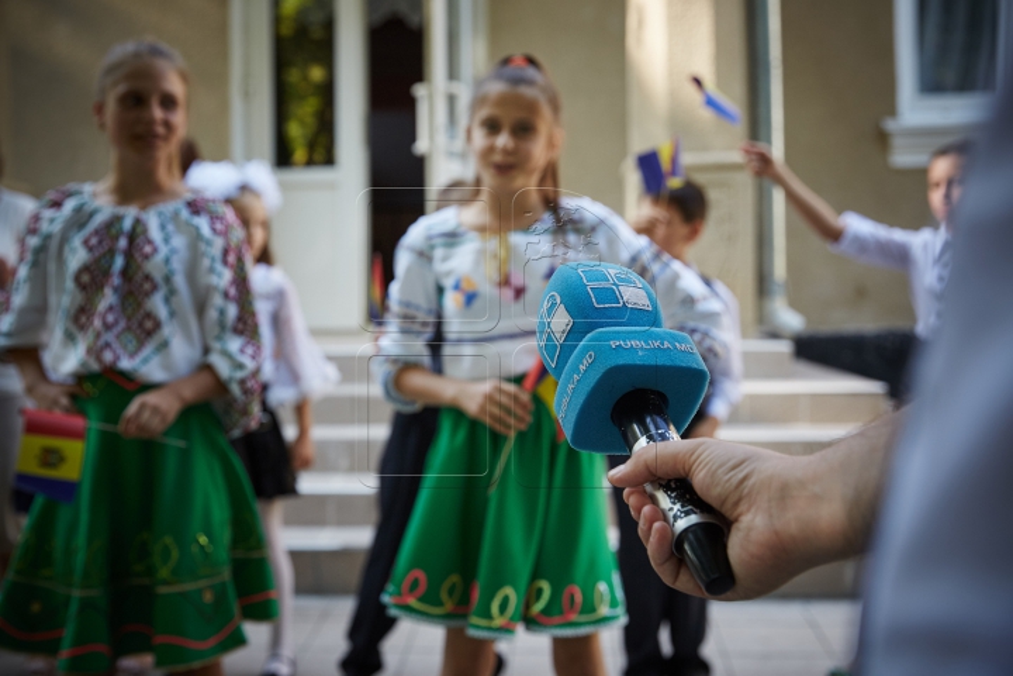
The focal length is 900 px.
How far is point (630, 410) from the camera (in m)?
0.677
